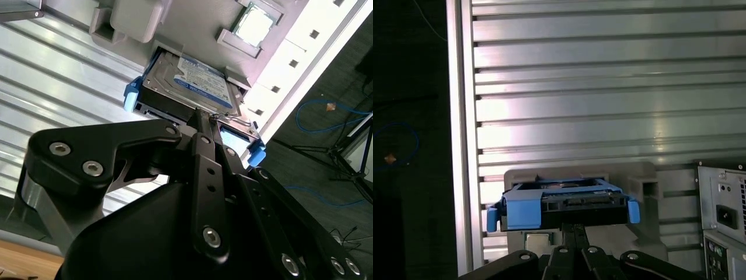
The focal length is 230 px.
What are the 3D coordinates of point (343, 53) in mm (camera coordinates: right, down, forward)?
(707, -380, 1022)

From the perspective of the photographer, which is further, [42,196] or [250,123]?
[250,123]

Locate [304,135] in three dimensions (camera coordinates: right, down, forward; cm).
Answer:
(64.9, -1.7, 125.4)

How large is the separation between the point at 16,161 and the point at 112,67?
0.26 meters

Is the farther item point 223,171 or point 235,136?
point 235,136

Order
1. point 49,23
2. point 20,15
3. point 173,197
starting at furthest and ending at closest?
point 49,23, point 20,15, point 173,197

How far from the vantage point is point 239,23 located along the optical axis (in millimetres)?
261

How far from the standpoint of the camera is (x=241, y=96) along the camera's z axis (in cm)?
25.0

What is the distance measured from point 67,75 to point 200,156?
0.30 metres

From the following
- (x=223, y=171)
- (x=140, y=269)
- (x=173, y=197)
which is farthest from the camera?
(x=223, y=171)

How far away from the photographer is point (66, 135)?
0.08m

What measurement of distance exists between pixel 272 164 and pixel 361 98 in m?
0.56

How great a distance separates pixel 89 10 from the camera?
10.93 inches

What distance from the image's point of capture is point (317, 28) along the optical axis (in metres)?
0.28

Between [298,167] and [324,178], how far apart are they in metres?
0.20

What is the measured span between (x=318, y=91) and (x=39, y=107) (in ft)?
3.87

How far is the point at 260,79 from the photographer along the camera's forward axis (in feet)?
1.03

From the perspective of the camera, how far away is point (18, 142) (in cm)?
38.3

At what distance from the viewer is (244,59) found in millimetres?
293

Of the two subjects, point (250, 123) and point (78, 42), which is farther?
point (78, 42)

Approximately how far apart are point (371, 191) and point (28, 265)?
135.0cm

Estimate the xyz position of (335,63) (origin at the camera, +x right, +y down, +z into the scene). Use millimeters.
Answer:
(683, -345, 1045)

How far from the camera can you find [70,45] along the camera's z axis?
0.986 feet
